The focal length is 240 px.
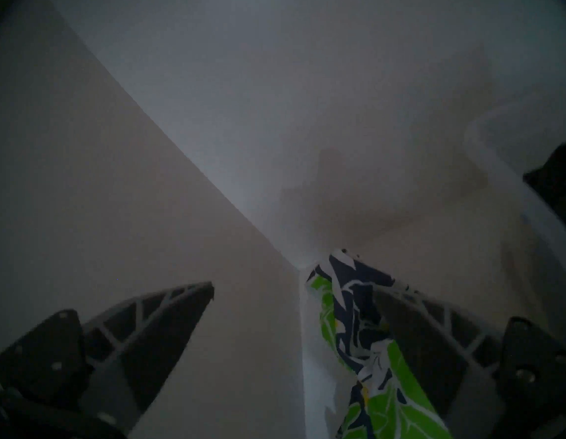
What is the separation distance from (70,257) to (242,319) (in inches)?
9.07

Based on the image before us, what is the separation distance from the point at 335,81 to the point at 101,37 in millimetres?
339

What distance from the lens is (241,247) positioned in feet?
1.382

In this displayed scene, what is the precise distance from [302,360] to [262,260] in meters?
0.197

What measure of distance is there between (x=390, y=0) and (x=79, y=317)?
475 mm

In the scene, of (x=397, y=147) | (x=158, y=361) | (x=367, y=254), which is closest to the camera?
(x=158, y=361)

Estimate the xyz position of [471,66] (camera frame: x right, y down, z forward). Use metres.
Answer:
(0.281, -0.231, 0.292)

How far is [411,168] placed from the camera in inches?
15.92

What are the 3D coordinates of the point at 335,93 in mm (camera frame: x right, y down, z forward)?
(75, -181, 331)

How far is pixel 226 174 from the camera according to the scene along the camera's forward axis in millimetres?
414

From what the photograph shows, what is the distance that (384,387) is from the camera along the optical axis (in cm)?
16.6

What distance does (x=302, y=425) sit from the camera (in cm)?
33.5

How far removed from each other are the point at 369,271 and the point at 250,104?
0.278 m

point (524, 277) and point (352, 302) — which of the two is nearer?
point (352, 302)

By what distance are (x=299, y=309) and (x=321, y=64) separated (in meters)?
0.444

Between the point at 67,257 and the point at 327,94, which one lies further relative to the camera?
the point at 327,94

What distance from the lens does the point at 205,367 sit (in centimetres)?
25.1

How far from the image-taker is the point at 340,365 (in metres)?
0.369

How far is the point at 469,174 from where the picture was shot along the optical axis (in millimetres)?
406

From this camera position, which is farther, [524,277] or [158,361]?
[524,277]

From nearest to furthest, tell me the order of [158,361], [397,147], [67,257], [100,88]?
[158,361] < [67,257] < [100,88] < [397,147]

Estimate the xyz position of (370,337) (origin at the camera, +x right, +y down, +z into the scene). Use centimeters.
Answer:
(9.4, 12.7, 24.7)

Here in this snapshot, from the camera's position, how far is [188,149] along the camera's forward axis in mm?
384
